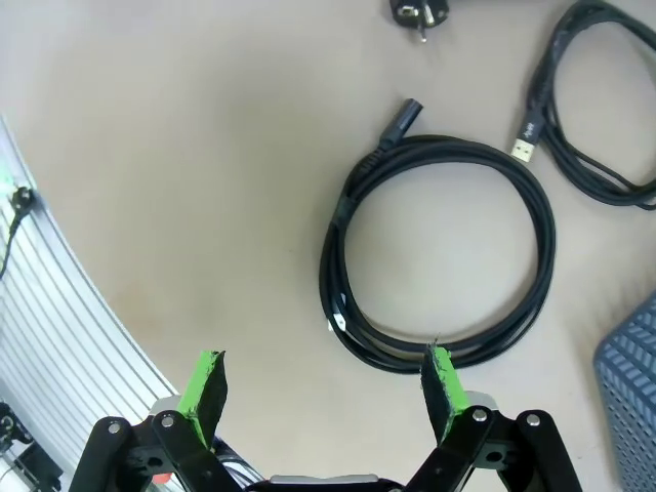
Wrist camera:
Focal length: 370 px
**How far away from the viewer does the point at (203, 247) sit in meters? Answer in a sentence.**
Along the camera's viewing axis, the point at (203, 247) is 0.254 m out.

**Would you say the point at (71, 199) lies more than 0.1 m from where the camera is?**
Yes.

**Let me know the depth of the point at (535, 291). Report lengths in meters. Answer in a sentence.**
The camera's distance to the point at (535, 291) comes out to 0.233 m.

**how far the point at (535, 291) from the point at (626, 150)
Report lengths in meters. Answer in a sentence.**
The point at (626, 150) lies at a distance from the point at (535, 291) of about 0.140 m.

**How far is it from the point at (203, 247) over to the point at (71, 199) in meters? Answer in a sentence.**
The real-world distance between the point at (203, 247) and the point at (71, 199) is approximately 0.130 m.

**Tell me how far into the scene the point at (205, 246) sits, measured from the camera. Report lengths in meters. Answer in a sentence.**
The point at (205, 246) lies at roughly 0.253 m from the camera.

